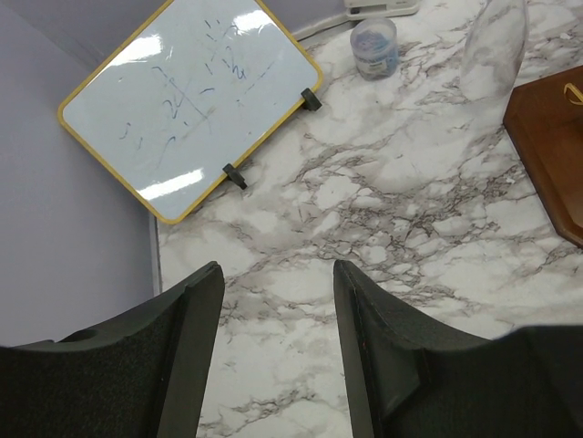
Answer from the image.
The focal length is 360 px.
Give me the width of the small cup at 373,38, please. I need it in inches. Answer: 2.2 in.
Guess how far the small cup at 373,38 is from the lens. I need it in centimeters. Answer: 45.6 cm.
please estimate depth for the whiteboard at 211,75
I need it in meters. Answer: 0.470 m.
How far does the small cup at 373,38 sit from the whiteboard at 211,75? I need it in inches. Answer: 8.5 in.
